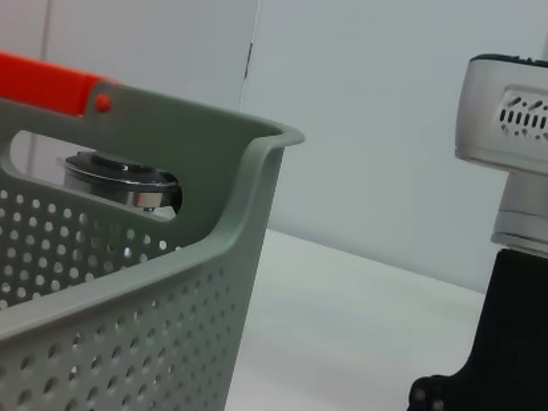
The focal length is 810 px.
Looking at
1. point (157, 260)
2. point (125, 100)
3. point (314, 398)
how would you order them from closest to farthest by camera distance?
point (157, 260), point (125, 100), point (314, 398)

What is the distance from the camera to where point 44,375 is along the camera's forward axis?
0.730 feet

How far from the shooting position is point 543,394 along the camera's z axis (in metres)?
0.363

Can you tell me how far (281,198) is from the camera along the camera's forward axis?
938 mm

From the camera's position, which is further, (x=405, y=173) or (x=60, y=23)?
(x=405, y=173)

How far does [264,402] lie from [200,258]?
27.2cm

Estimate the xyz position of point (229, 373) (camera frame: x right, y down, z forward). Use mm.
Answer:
(-20, 75, 363)

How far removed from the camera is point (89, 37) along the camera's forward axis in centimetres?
65.0

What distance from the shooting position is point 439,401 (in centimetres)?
38.8

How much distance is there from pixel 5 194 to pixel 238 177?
0.633 ft

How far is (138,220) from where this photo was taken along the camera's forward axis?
41.9cm

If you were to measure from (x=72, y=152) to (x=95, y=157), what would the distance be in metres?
0.077

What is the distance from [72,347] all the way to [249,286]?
5.23 inches

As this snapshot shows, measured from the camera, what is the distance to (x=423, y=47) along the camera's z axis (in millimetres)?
841

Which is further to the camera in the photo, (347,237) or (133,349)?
(347,237)

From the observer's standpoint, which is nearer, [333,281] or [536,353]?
[536,353]

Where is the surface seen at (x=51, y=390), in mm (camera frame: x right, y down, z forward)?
(-61, 51, 227)

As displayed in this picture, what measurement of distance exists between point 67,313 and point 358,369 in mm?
421

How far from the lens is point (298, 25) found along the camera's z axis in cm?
89.0

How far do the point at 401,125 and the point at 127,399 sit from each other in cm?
64.0

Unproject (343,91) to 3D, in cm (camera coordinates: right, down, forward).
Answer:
(7.7, -12.6, 88.4)

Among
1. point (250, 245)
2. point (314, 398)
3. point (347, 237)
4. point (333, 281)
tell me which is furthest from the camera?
point (347, 237)

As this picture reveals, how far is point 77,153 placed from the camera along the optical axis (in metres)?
0.599
